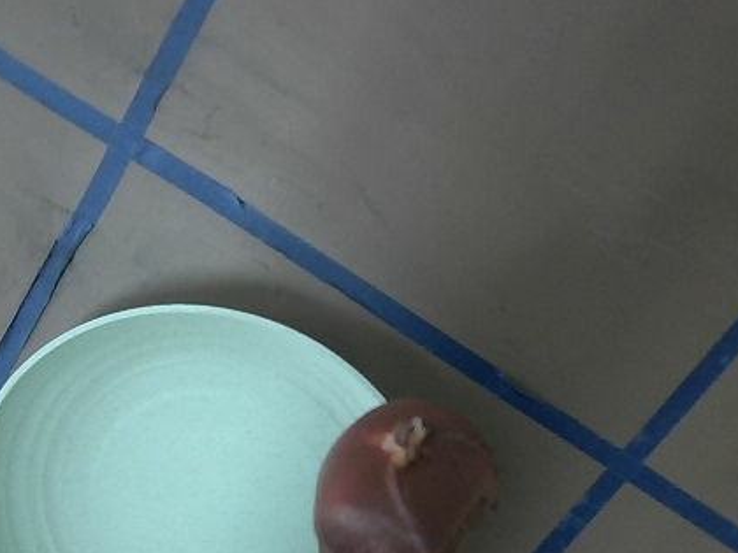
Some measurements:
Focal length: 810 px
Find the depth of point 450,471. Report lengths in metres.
About 0.145 m from the camera.
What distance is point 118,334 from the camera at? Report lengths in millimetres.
323 mm.
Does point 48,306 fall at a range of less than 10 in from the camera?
No.
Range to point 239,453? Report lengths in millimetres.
About 345 mm from the camera.
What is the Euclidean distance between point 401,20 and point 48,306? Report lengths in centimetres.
Looks like 18.6 cm.
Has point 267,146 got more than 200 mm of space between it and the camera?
Yes.
